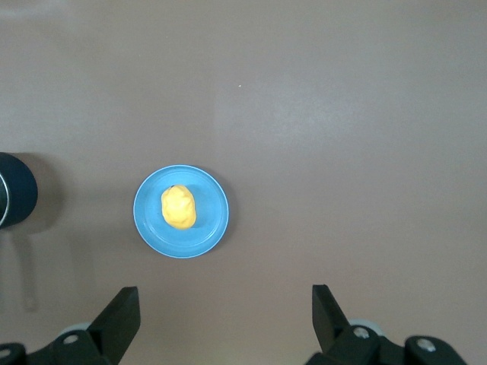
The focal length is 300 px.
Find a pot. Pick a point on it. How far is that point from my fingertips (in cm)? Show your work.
Where the fingertips would meet: at (226, 290), depth: about 16.4 cm
Pot: at (15, 199), depth: about 56.3 cm
Forward = object depth - fingertip depth = 56.3 - 16.4 = 39.9 cm
Right of the fingertips: about -43.3 cm
Down from the fingertips: about -2.9 cm
Distance = sqrt(forward^2 + right^2 + down^2) = sqrt(39.9^2 + (-43.3)^2 + (-2.9)^2) = 59.0 cm
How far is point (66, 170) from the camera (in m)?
0.62
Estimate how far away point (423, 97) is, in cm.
59.9
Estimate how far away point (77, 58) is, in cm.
59.1
